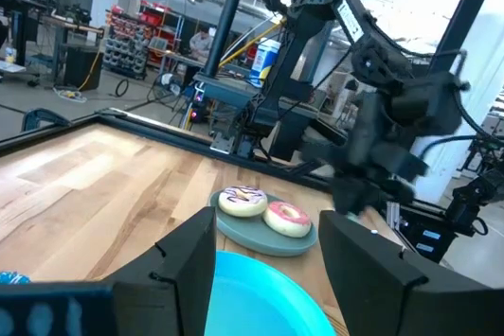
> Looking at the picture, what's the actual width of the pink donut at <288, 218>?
about 7.4cm
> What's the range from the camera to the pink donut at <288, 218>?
about 48.4cm
